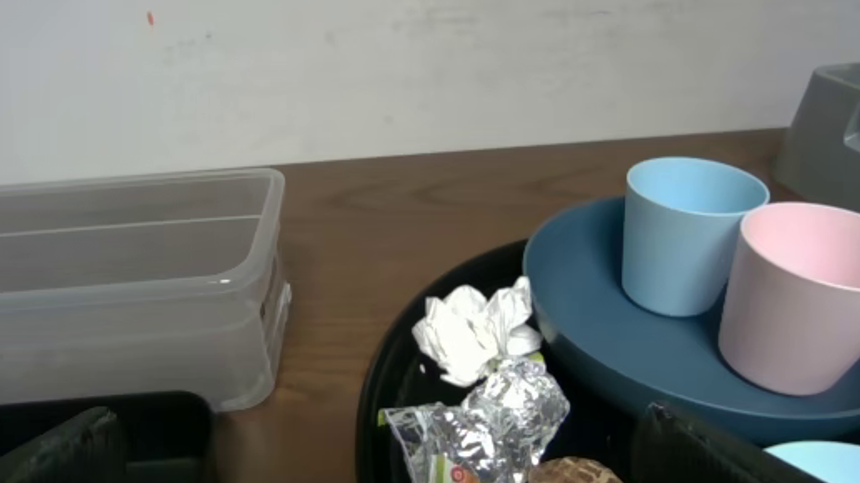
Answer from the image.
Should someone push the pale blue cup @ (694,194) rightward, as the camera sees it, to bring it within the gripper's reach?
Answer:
No
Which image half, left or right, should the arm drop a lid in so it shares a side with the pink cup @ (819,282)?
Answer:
Right
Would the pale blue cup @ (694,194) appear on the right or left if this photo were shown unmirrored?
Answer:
Right
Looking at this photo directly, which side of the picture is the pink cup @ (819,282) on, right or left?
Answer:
Right
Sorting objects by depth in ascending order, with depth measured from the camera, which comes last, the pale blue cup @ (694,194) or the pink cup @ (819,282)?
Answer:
The pale blue cup
